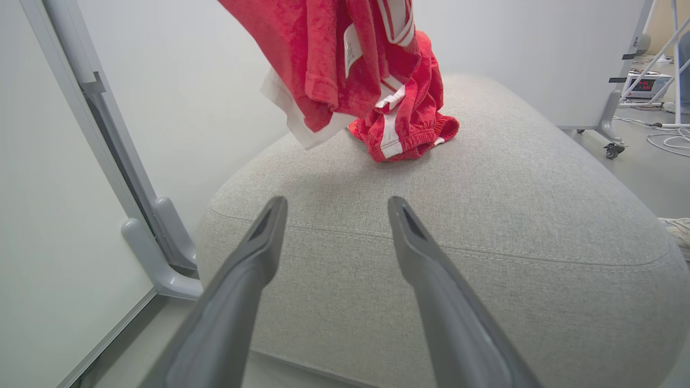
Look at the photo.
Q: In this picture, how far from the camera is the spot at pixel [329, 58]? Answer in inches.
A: 7.9 inches.
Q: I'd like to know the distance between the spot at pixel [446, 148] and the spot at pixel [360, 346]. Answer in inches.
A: 10.4 inches.
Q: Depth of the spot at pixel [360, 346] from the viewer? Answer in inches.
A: 11.6 inches.
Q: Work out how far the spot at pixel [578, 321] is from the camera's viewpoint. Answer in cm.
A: 20.6 centimeters.
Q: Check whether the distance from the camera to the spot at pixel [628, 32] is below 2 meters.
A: Yep.
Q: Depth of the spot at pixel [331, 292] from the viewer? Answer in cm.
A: 27.5 centimeters.
